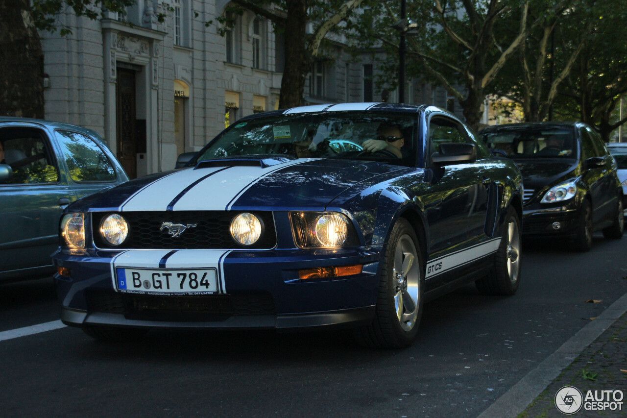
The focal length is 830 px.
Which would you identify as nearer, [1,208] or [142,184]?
[142,184]

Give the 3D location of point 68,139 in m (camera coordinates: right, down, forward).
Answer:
(-2.17, -0.61, 7.39)

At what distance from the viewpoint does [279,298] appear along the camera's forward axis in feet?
14.0

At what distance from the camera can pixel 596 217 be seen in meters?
11.4

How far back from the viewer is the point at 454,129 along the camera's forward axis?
679 cm

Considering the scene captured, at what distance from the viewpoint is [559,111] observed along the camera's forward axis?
193ft

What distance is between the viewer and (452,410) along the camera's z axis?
12.1ft

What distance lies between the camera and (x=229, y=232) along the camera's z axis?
4.38m

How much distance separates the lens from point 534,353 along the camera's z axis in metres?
4.90

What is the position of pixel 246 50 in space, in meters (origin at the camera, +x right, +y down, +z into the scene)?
(-2.48, -5.86, 30.86)

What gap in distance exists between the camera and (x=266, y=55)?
32.4 m

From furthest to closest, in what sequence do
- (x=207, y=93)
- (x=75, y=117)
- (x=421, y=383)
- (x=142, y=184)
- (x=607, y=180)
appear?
1. (x=207, y=93)
2. (x=75, y=117)
3. (x=607, y=180)
4. (x=142, y=184)
5. (x=421, y=383)

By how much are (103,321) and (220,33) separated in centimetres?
1863

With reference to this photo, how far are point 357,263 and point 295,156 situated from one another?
1.52 metres

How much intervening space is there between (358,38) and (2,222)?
82.5ft

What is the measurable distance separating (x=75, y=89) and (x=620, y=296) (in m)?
17.5

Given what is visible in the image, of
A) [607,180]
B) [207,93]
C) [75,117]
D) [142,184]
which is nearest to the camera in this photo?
[142,184]

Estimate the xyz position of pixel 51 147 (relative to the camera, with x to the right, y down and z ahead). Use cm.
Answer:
(-225, -53, 714)

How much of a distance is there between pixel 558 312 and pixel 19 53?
840cm

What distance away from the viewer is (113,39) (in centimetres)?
2270

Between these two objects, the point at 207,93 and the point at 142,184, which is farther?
the point at 207,93

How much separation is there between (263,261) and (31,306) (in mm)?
3477

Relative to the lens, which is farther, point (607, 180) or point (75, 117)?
point (75, 117)
